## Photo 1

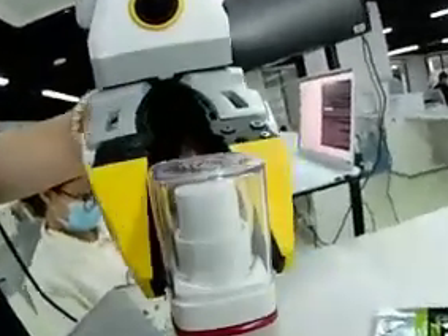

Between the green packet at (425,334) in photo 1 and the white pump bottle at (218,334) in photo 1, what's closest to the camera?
The white pump bottle is nearer the lens.
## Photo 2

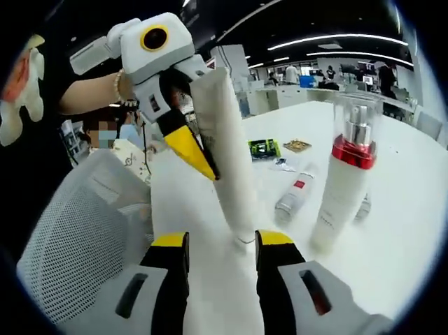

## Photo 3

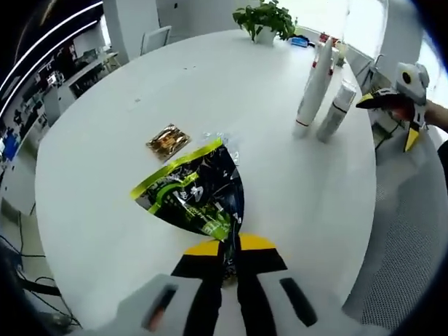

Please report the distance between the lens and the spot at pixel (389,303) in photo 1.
The camera is 0.43 m from the spot at pixel (389,303) in photo 1.
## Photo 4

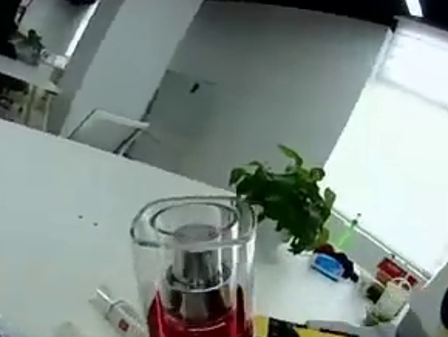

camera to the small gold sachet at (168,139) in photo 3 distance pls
The camera is 0.26 m from the small gold sachet at (168,139) in photo 3.
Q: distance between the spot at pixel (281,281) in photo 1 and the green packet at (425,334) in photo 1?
Around 0.30 m, point to point.
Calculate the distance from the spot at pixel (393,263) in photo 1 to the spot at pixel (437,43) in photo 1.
It comes to 5.62 m.
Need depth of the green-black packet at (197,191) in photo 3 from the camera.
Roughly 0.13 m.
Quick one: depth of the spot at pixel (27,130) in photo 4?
The camera is 0.95 m from the spot at pixel (27,130) in photo 4.
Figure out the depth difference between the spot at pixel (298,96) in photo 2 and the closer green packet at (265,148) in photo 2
Around 1.82 m deeper.
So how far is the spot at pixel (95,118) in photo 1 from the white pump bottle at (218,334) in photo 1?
Roughly 0.11 m in a straight line.
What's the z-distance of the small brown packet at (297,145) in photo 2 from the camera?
It's about 0.37 m away.
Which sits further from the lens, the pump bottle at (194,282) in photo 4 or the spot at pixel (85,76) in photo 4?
The more distant is the spot at pixel (85,76) in photo 4.
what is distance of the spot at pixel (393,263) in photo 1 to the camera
I'd say 0.55 m.
